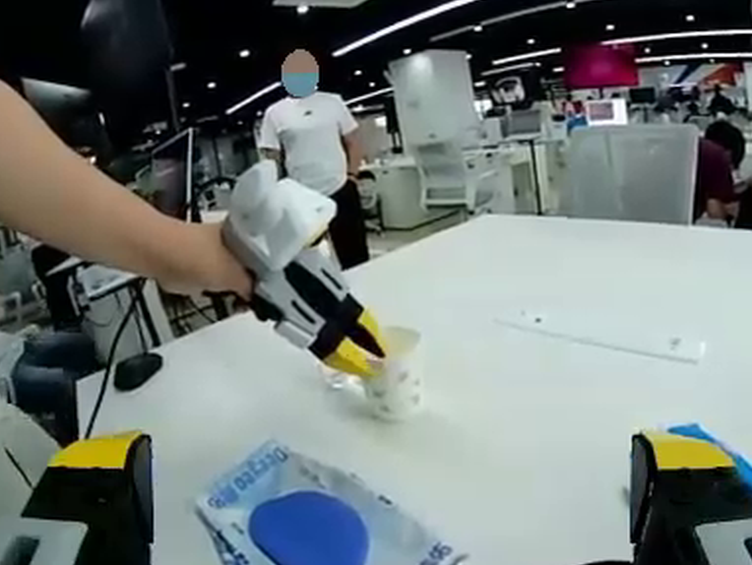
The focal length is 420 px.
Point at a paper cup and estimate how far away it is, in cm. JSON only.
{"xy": [392, 394], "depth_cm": 39.7}
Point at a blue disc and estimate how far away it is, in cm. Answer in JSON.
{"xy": [313, 536], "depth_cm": 26.9}
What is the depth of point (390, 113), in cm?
550.9
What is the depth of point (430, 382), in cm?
46.9
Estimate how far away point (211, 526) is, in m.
0.284
